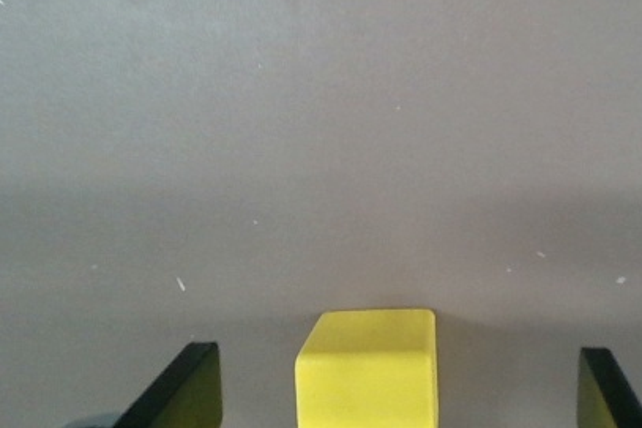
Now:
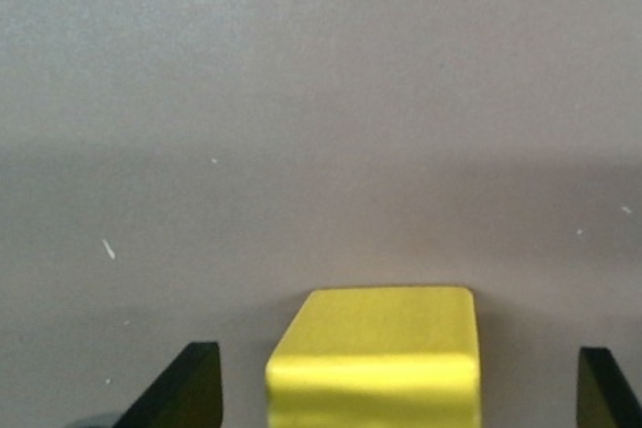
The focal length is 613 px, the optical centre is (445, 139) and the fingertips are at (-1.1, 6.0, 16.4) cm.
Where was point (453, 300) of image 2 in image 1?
[420, 318]
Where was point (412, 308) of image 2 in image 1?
[392, 324]
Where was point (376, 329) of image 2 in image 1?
[368, 338]
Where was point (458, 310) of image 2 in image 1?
[422, 325]
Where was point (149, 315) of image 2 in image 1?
[182, 333]
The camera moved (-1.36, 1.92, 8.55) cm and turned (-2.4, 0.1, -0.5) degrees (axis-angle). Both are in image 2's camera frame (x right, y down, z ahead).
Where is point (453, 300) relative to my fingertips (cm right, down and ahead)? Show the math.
In image 1: (420, 318)
Lens distortion: small
Corrected for the turn = (420, 318) rotated by (2.4, -0.1, 0.5) degrees = (418, 290)
Disparity in x = 418 − 453 = -35 px
Pixels from centre = 418 − 445 = -27 px
Depth = (focal length × move right − pixels from centre × move ahead) ÷ disparity = (613 × (-1.36) − (-27) × 8.55) ÷ (-35) = (-833.68 − (-230.85)) ÷ (-35) = -602.83 ÷ (-35) = 17.2 cm
Right of the camera = (x − centre x) × depth ÷ focal length = (453 − 445) × 17.2 ÷ 613 = 0.2 cm
Down from the camera = (y − centre y) × depth ÷ focal length = (300 − 139) × 17.2 ÷ 613 = 4.5 cm
From the fingertips = (right, down, depth) − fingertips = (0.2, 4.5, 17.2) − (-1.1, 6.0, 16.4) = (1.3, -1.5, 0.8) cm
Between the fingers? maybe
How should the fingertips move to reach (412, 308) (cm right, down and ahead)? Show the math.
In image 1: (392, 324)
Lens distortion: small
Corrected for the turn = (392, 324) rotated by (2.4, -0.1, 0.5) degrees = (390, 296)
Disparity in x = 390 − 412 = -22 px
Pixels from centre = 390 − 445 = -55 px
Depth = (focal length × move right − pixels from centre × move ahead) ÷ disparity = (613 × (-1.36) − (-55) × 8.55) ÷ (-22) = (-833.68 − (-470.25)) ÷ (-22) = -363.43 ÷ (-22) = 16.5 cm
Right of the camera = (x − centre x) × depth ÷ focal length = (412 − 445) × 16.5 ÷ 613 = -0.9 cm
Down from the camera = (y − centre y) × depth ÷ focal length = (308 − 139) × 16.5 ÷ 613 = 4.5 cm
From the fingertips = (right, down, depth) − fingertips = (-0.9, 4.5, 16.5) − (-1.1, 6.0, 16.4) = (0.2, -1.5, 0.1) cm
Between the fingers? maybe
